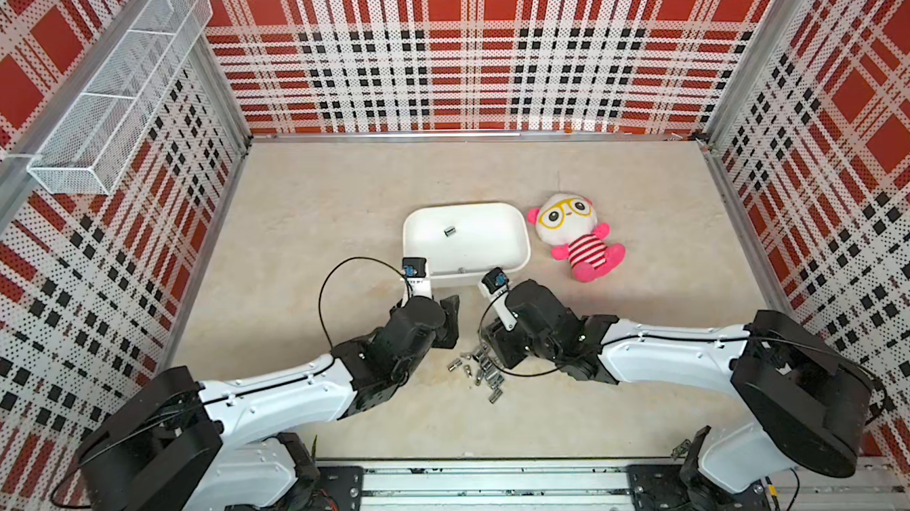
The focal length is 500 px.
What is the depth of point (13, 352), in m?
0.630
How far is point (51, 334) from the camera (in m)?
0.688
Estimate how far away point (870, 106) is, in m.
0.803
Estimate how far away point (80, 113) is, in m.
0.697
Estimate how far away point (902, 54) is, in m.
0.750
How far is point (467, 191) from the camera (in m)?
1.134
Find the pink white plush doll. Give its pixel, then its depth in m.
(566, 221), 0.986 m
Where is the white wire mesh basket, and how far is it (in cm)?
(86, 153), 69.3 cm
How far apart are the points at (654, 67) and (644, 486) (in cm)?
83.9
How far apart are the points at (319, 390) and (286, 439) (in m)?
0.176
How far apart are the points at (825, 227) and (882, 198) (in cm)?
13.3
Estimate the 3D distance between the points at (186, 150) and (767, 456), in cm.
109.6
